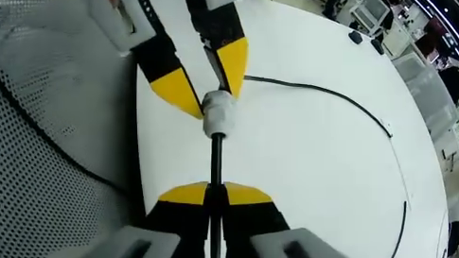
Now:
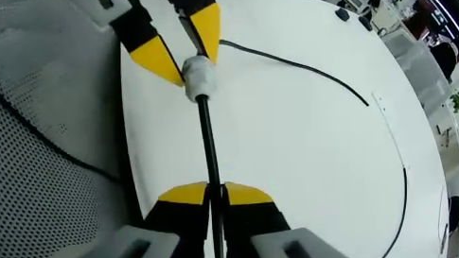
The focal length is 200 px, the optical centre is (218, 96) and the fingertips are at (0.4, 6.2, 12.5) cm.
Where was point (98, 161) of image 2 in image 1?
[106, 168]
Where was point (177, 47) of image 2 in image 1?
[198, 76]
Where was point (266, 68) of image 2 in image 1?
[284, 92]
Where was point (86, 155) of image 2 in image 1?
[94, 161]
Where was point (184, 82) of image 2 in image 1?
[202, 115]
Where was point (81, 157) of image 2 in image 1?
[89, 164]
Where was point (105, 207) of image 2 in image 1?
[110, 215]
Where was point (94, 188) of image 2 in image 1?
[98, 194]
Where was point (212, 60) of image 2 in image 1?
[234, 96]
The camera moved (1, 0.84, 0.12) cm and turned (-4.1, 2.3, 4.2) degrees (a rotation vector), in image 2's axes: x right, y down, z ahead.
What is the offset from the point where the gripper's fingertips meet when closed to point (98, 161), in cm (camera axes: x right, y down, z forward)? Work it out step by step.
Match in image 1: (106, 168)
Lens distortion: too large to triangulate
Depth by eye ≈ 16.9 cm
Right of the camera ≈ -12.1 cm
Down from the camera ≈ 6.6 cm
From the fingertips = (right, down, depth) - fingertips = (-12.1, 6.6, 16.9) - (0.4, 6.2, 12.5) = (-12.5, 0.4, 4.4) cm
Between the fingers? no
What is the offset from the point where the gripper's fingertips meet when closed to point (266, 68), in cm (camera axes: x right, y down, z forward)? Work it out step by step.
Match in image 1: (284, 92)
Lens distortion: small
Corrected for the turn = (284, 92) rotated by (4.1, -2.3, -4.2) degrees = (275, 73)
Shift in x = 275 - 266 = 9 px, too small to triangulate
Depth by eye ≈ 33.5 cm
Right of the camera ≈ 8.2 cm
Down from the camera ≈ -4.7 cm
From the fingertips = (right, down, depth) - fingertips = (8.2, -4.7, 33.5) - (0.4, 6.2, 12.5) = (7.8, -10.9, 21.0) cm
Between the fingers? no
